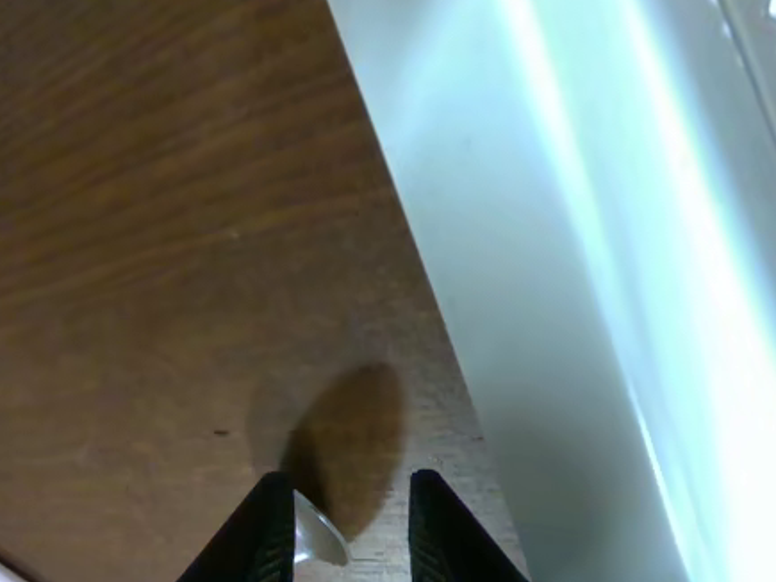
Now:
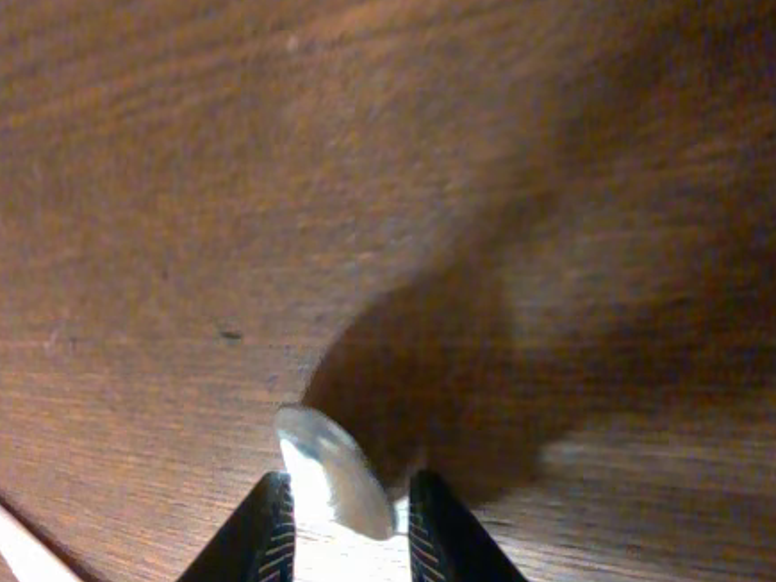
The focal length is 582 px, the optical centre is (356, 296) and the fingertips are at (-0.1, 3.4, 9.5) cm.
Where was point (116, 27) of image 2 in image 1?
[110, 227]
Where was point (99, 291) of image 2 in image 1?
[117, 412]
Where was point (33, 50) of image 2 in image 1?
[49, 244]
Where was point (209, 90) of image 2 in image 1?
[182, 266]
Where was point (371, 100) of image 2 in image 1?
[291, 269]
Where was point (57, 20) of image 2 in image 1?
[66, 223]
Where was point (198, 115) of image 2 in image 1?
[177, 283]
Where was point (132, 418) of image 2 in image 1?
[155, 506]
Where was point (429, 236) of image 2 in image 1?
[346, 351]
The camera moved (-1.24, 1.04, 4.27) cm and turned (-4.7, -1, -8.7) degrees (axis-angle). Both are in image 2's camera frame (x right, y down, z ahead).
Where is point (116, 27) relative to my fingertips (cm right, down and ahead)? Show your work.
In image 1: (110, 227)
Lens distortion: small
Without the rotation = (110, 227) rotated by (4.7, 1, 8.7) degrees = (135, 143)
Parallax in y = 143 − 27 = 116 px
Pixels from centre = 143 − 296 = -153 px
Depth = (focal length × move down − pixels from centre × move ahead) / parallax = (582 × 1.04 − (-153) × 4.27) / 116 = (605.28 − (-653.31)) / 116 = 1258.59 / 116 = 10.8 cm
Right of the camera = (x − centre x) × depth / focal length = (116 − 356) × 10.8 / 582 = -4.5 cm
Down from the camera = (y − centre y) × depth / focal length = (27 − 296) × 10.8 / 582 = -5.0 cm
From the fingertips = (right, down, depth) − fingertips = (-4.5, -5.0, 10.8) − (-0.1, 3.4, 9.5) = (-4.4, -8.4, 1.3) cm
Is that point where the fingertips would close? no
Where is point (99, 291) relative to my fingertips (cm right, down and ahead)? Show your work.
In image 1: (117, 412)
Lens distortion: small
Without the rotation = (117, 412) rotated by (4.7, 1, 8.7) degrees = (120, 327)
Parallax in y = 327 − 291 = 36 px
Pixels from centre = 327 − 296 = 31 px
Depth = (focal length × move down − pixels from centre × move ahead) / parallax = (582 × 1.04 − 31 × 4.27) / 36 = (605.28 − 132.37) / 36 = 472.91 / 36 = 13.1 cm
Right of the camera = (x − centre x) × depth / focal length = (99 − 356) × 13.1 / 582 = -5.8 cm
Down from the camera = (y − centre y) × depth / focal length = (291 − 296) × 13.1 / 582 = -0.1 cm
From the fingertips = (right, down, depth) − fingertips = (-5.8, -0.1, 13.1) − (-0.1, 3.4, 9.5) = (-5.7, -3.5, 3.6) cm
Is that point where the fingertips would close? no
